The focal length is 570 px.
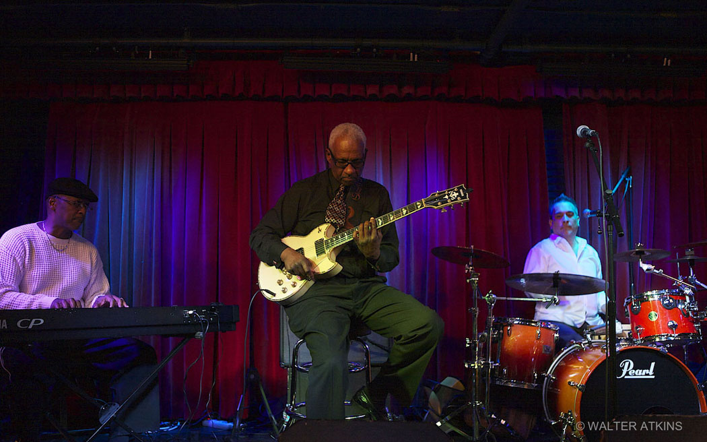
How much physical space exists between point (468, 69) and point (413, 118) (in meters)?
0.72

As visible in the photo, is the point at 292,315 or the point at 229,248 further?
the point at 229,248

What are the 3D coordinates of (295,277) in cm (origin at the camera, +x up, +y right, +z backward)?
(-37, -38, -366)

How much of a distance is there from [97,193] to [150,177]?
523 mm

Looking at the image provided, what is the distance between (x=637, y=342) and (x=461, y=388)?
1.45m

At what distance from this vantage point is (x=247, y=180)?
17.7 ft

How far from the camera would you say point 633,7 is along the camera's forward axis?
498cm

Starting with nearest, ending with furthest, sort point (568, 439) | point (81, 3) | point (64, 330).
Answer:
point (64, 330) < point (568, 439) < point (81, 3)

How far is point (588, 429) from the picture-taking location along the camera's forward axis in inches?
149

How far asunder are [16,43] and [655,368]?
590 centimetres

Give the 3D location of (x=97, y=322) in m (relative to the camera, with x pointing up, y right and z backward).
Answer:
(-0.59, -1.48, -3.28)

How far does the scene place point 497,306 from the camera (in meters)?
5.50

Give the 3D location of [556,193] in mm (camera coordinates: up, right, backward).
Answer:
(286, 2126, -5930)

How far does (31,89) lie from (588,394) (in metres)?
5.42

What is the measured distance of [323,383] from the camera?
10.2ft

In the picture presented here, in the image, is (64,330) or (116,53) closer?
(64,330)

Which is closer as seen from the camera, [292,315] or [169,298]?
[292,315]

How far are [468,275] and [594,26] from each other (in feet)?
9.19

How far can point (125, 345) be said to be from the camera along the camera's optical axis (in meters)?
3.97

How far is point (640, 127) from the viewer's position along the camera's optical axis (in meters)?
5.81

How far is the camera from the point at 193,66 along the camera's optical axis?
17.4 ft

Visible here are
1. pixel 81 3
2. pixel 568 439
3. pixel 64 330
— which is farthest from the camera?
pixel 81 3

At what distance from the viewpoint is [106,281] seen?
451cm
